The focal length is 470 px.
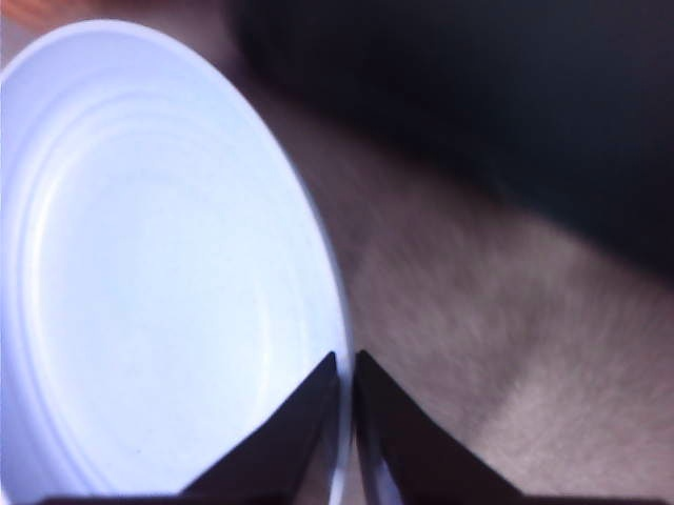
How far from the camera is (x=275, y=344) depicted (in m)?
0.145

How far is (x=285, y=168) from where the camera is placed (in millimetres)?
137

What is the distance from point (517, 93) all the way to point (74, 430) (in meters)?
0.222

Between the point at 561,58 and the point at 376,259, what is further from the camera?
the point at 376,259

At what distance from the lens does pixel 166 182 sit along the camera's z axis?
0.173m

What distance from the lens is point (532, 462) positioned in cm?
15.6

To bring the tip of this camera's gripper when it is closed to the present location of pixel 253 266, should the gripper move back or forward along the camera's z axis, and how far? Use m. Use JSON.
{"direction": "forward", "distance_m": 0.025}

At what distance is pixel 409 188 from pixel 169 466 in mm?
137

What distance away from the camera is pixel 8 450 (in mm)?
204

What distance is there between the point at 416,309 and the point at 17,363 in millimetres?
184

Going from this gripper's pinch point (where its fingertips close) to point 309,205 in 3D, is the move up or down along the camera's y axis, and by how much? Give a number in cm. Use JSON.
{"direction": "up", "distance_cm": 4.3}

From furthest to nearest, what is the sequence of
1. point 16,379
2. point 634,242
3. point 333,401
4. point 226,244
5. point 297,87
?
point 16,379, point 297,87, point 226,244, point 634,242, point 333,401

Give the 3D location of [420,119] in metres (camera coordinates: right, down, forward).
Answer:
(0.026, -0.046, 0.165)

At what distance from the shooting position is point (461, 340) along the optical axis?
0.165 metres

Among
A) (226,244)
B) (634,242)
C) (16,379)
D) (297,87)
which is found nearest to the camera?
(634,242)

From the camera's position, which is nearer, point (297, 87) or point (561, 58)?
point (561, 58)

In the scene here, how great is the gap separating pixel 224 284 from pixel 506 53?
0.120m

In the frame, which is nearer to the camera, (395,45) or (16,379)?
(395,45)

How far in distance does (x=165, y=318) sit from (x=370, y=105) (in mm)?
109

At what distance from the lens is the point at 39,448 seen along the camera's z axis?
8.23 inches

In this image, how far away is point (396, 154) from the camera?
0.567 feet

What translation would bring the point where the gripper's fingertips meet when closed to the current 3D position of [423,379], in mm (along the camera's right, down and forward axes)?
(27, 17, 49)

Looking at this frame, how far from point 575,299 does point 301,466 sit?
112mm

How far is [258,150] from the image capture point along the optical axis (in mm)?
142

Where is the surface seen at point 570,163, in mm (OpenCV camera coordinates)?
(69, -27, 146)

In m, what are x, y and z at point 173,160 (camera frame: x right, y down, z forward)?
(-0.061, -0.032, 0.170)

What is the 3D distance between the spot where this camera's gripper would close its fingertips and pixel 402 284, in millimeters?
57
